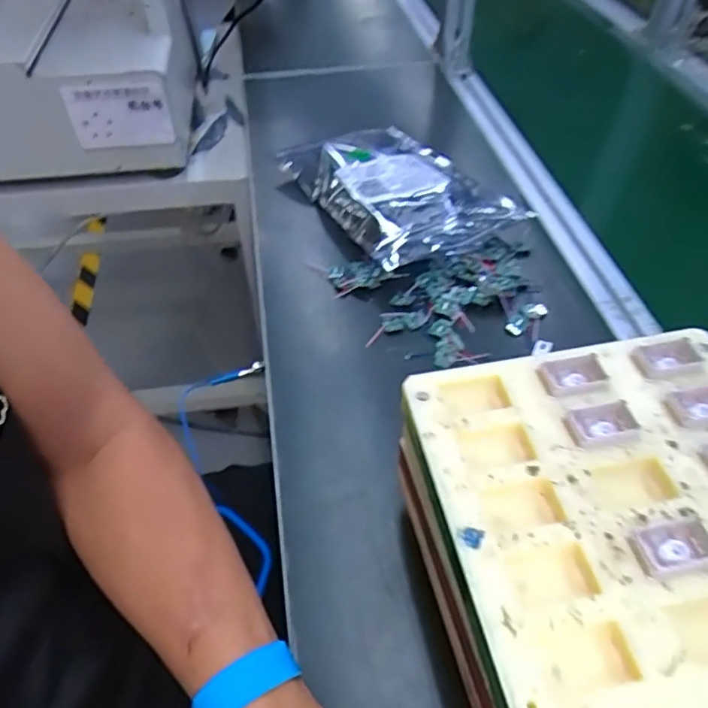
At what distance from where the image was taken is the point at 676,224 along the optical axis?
1.051m

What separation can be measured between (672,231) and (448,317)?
0.789 meters

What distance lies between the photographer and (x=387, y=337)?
1.642 ft

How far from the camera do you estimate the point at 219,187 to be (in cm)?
81.9

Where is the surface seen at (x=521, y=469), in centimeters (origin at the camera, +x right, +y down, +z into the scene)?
(7.9, 5.4, 27.0)

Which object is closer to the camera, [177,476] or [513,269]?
[177,476]

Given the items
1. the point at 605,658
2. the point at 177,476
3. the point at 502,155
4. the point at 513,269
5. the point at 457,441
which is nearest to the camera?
the point at 605,658

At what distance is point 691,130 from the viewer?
2.514ft

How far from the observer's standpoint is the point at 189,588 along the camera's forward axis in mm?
298

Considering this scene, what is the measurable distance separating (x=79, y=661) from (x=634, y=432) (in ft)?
1.031

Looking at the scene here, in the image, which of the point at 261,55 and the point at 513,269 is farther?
the point at 261,55

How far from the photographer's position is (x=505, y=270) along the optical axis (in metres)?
0.523

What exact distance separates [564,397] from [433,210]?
311 millimetres

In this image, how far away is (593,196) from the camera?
1179mm

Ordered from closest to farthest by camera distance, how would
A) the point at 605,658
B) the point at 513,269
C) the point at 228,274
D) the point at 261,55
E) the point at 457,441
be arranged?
the point at 605,658, the point at 457,441, the point at 513,269, the point at 261,55, the point at 228,274

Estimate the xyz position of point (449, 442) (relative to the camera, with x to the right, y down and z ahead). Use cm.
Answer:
(4.7, 4.3, 28.2)

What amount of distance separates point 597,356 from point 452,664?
0.186 meters

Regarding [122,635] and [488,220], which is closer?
[122,635]

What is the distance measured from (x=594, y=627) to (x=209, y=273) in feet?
4.713

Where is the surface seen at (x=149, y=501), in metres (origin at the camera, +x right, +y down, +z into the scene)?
(-0.112, 0.081, 0.316)

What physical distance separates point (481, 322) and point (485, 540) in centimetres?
28.6

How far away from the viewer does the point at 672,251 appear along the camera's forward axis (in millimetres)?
1113

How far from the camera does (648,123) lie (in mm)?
926
